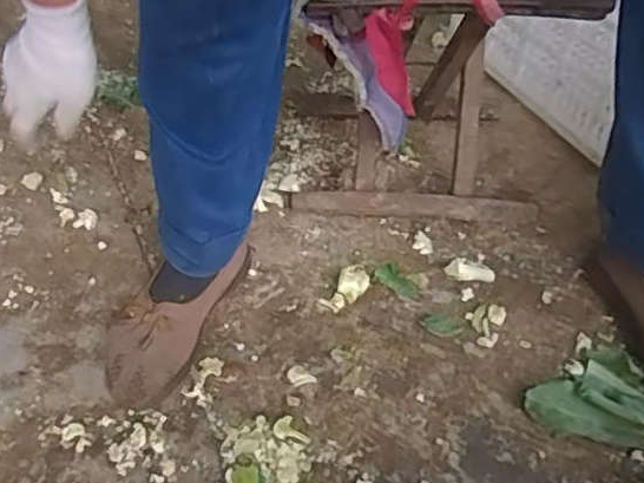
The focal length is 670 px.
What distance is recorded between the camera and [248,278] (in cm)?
75.9

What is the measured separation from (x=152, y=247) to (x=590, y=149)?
57.5cm

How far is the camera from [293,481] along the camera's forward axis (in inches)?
23.18

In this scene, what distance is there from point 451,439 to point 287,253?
0.27 meters

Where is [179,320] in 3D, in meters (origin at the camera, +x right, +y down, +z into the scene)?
(-0.143, 0.076, 0.649)

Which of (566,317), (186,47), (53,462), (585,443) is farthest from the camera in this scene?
(566,317)

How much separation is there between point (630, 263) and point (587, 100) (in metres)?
0.28

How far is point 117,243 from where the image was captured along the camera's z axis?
786mm

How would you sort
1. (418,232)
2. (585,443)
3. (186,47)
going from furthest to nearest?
(418,232) → (585,443) → (186,47)

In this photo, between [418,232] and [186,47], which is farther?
[418,232]

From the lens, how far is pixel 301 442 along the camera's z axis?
0.62 m

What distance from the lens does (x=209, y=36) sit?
0.51 m

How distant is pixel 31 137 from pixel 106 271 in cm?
22.9

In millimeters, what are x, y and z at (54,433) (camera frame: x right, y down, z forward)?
(-252, 179, 604)

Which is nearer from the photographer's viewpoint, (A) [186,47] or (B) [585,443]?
(A) [186,47]

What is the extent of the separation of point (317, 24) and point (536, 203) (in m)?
0.37

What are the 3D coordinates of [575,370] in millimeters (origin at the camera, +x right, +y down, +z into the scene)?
(234, 121, 702)

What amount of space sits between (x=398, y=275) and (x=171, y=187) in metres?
0.29

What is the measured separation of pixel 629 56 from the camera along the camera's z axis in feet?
2.05

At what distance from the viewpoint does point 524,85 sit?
99.3 cm

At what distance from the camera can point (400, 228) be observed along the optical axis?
0.83 metres

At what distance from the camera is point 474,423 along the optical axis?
655 millimetres

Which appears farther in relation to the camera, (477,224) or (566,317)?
(477,224)
